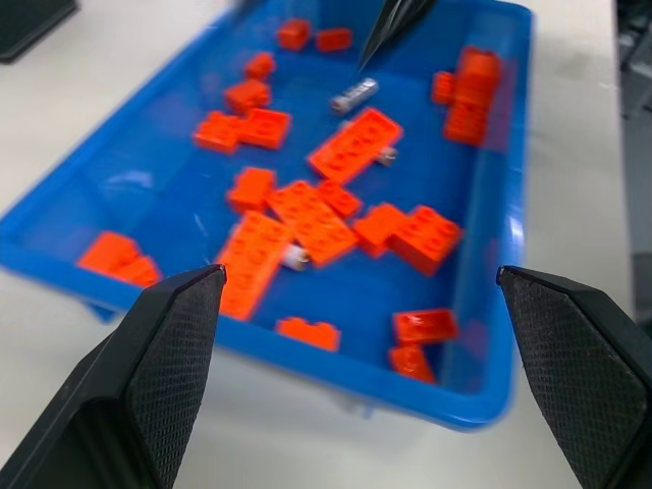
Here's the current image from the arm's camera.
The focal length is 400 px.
Q1. Camera distance of point column 337, row 363? Reply in plain English.
A1. From the viewpoint of this photo, point column 337, row 363 is 151 millimetres away.

Q2. Which is more close to camera, point column 579, row 391 or point column 138, row 247? Reply in plain English.
A2. Of point column 579, row 391 and point column 138, row 247, nearest the camera position is point column 579, row 391.

Q3. Estimate how far point column 609, row 332 lies from point column 138, row 247 in the physical scene. Reply in plain English.
A3. The straight-line distance between point column 138, row 247 and point column 609, row 332 is 242 millimetres.

Q4. Determine whether point column 395, row 280 is positioned at a distance of less than 600 millimetres from the camera.
A4. yes

